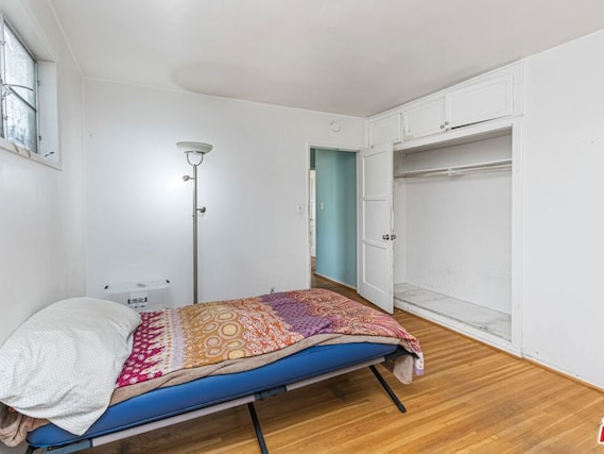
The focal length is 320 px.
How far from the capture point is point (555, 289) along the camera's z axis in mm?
2416

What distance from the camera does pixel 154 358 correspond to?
1.59 metres

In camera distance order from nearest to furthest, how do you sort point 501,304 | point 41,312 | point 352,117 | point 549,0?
point 41,312 < point 549,0 < point 501,304 < point 352,117

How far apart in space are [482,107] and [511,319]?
2.00m

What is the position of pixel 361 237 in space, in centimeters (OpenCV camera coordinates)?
(83, 15, 436)

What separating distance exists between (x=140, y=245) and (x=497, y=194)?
3.82 metres

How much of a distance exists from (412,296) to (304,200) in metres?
1.89

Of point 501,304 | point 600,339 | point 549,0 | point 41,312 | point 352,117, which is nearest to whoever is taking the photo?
point 41,312

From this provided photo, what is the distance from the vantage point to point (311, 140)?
397 centimetres

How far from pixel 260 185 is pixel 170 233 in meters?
1.11

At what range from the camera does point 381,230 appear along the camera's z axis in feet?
12.7

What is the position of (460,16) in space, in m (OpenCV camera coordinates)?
(1.01, -1.34, 2.00)

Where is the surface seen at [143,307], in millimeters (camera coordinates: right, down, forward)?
(-1424, 728, 2906)

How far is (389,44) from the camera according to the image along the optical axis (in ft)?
7.68

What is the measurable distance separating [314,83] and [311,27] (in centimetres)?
95

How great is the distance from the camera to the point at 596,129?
2182 mm

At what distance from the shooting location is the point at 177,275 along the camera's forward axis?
10.9 ft

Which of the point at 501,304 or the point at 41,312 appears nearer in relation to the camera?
the point at 41,312

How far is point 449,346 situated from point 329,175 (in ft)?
11.2

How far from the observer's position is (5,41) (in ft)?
5.41

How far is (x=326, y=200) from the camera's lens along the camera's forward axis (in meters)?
5.72

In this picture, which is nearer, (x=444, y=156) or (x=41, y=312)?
(x=41, y=312)
